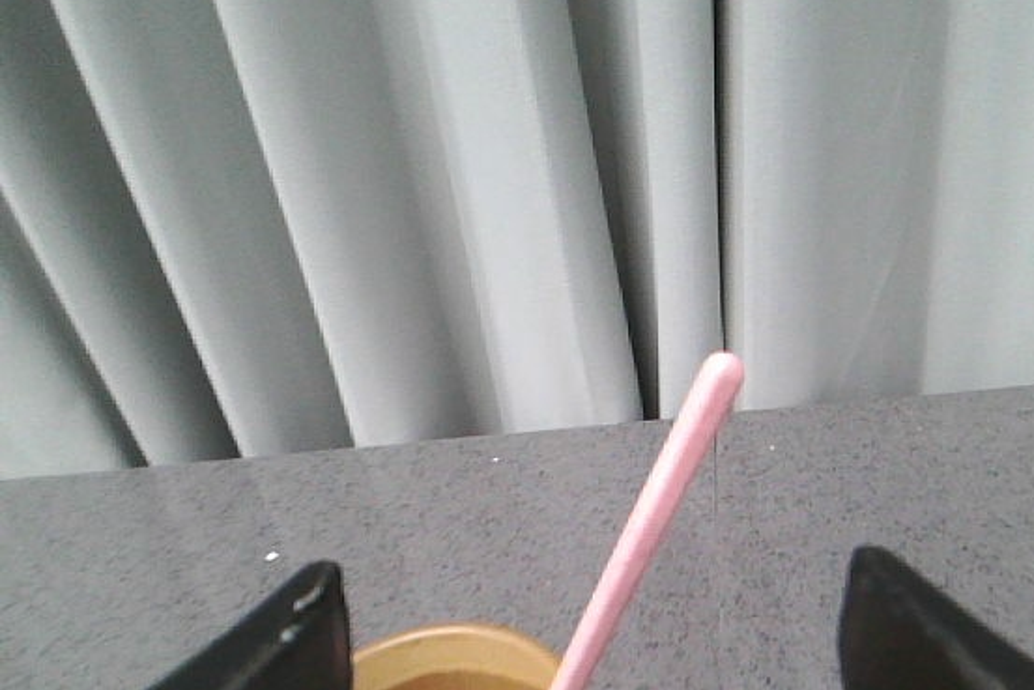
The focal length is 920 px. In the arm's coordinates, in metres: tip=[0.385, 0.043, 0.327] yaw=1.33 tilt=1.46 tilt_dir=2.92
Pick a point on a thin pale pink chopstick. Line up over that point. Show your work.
Thin pale pink chopstick: pixel (720, 374)
Going straight down, the gripper lands: below the picture
Gap right in the picture ≈ 0.021 m
Gap up in the picture ≈ 0.071 m
Picture right, in the arm's axes = (cos(yaw), sin(yaw)) = (cos(1.33), sin(1.33)) = (0.238, 0.971)
Picture up, in the arm's axes = (-sin(yaw), cos(yaw)) = (-0.971, 0.238)
Move = gap right × picture right + gap up × picture up = 0.021 × (0.238, 0.971) + 0.071 × (-0.971, 0.238) = (-0.064, 0.037) m
Target = tip + move = (0.385, 0.043) + (-0.064, 0.037) = (0.321, 0.080) m
Length of the move = √((-0.064)² + 0.037²) = 0.074 m
Lined up already (within 0.02 m)? 0.074 ≥ 0.02, so no
